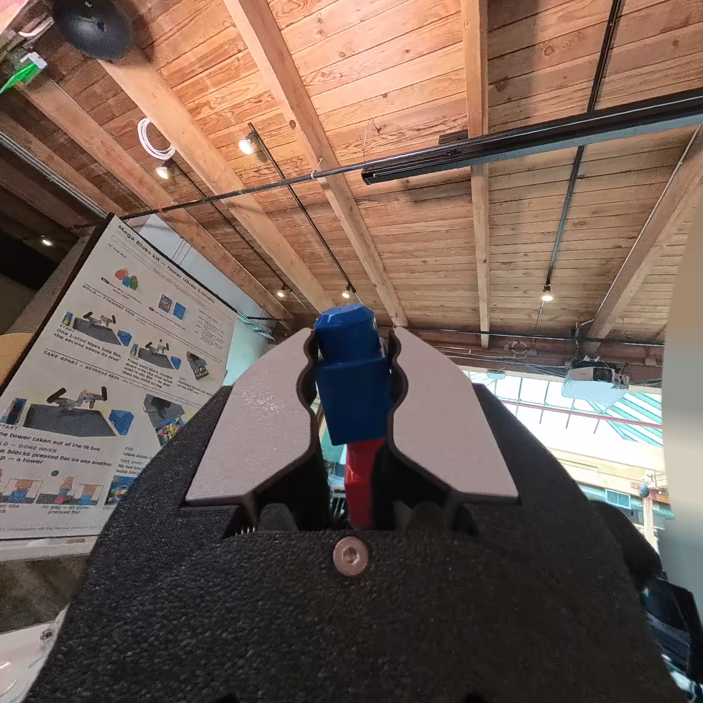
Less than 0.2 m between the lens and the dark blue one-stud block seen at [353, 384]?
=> Yep.
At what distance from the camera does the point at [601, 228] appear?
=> About 2.51 m.
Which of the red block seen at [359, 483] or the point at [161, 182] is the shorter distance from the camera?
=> The red block seen at [359, 483].
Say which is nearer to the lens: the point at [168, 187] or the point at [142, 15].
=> The point at [142, 15].
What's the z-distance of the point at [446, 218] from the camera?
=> About 2.86 m.
